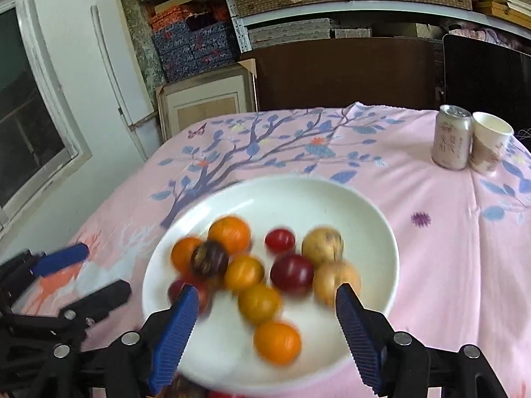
For the dark fruit seen at [210, 259], the width is 36 millimetres.
As for the white plate and the orange seen at [277, 341], the farther away is the white plate.
The direct distance between the dark fruit seen at [210, 259] and the white plate seen at [219, 358] works out to 89 millimetres.
